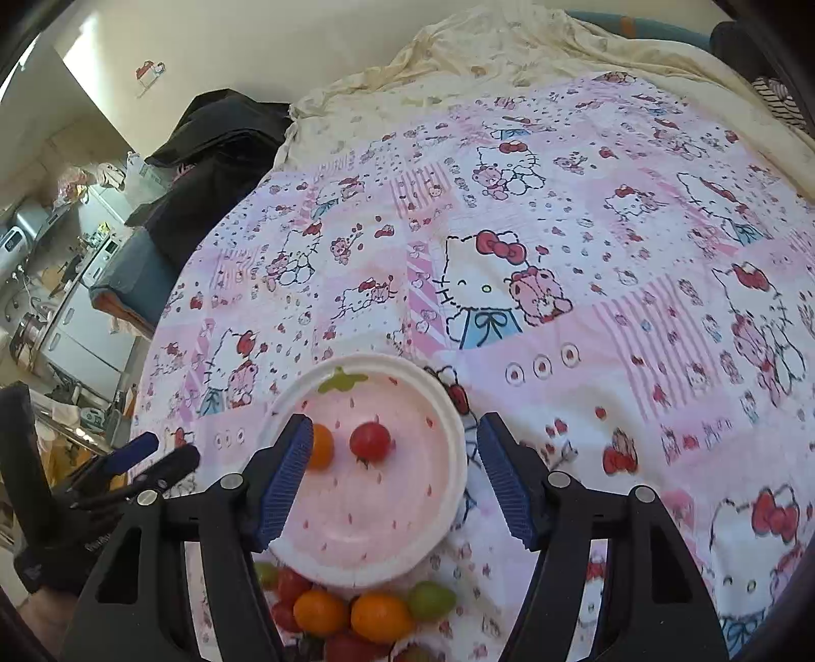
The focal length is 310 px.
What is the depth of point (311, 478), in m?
0.256
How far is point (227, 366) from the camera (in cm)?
36.0
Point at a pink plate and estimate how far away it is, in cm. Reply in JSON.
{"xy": [360, 525], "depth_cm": 21.9}
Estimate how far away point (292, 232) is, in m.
0.482
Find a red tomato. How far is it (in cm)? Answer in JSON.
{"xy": [372, 437], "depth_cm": 23.3}
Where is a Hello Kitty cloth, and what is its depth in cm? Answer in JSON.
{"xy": [598, 270], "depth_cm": 22.2}
